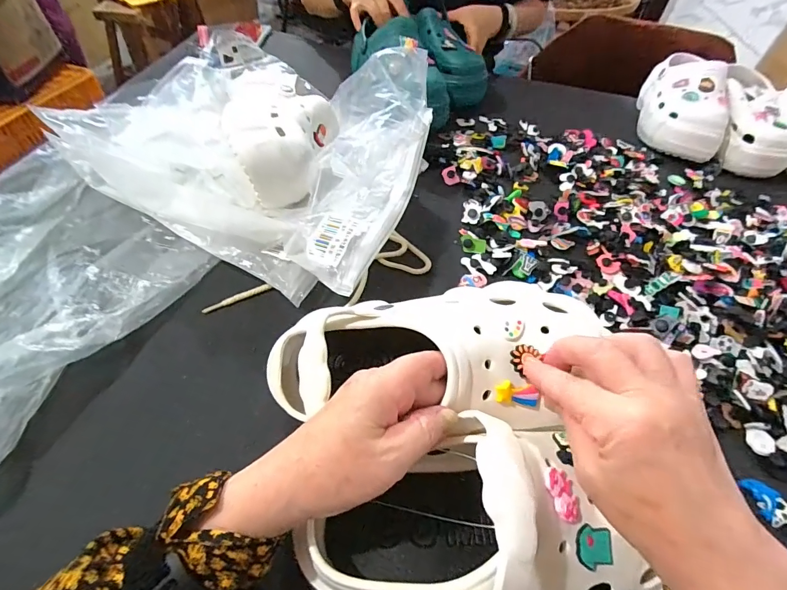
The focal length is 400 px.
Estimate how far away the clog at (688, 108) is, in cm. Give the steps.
Endpoints: (682, 52), (683, 159)
Physical size ~ 18.3 cm
Size in the image = sqrt((683 - 682)**2 + (159 - 52)**2) = 107 px
Distance = focal length * physical size / size in the image = 400 * 18.3 / 107 = 68.4 cm
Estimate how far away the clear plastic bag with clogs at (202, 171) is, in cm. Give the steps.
Endpoints: (33, 109), (431, 111)
Physical size ~ 49.4 cm
Size in the image = sqrt((431 - 33)**2 + (111 - 109)**2) = 398 px
Distance = focal length * physical size / size in the image = 400 * 49.4 / 398 = 49.6 cm
